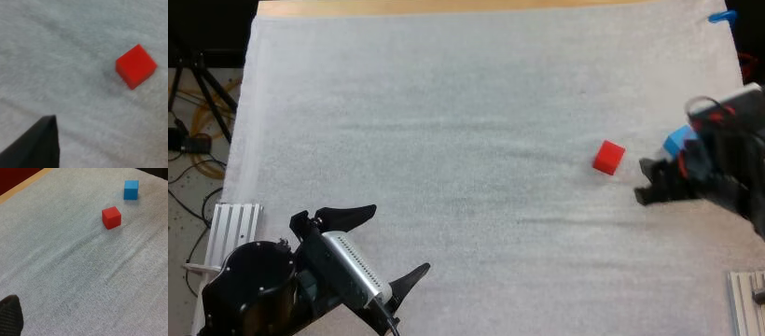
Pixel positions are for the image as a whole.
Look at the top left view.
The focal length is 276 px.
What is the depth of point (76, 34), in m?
0.411
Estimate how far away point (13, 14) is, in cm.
42.3
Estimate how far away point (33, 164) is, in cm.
8.7
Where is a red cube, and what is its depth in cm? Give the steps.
Pixel: (136, 66)
Endpoints: (121, 77), (149, 55)
Size in pixels = √((149 − 121)² + (77 − 55)²) = 36 px
Physical size ≈ 4.8 cm
Depth = focal length × physical size ÷ size in pixels = 276 × 4.8 ÷ 36 = 36.8 cm
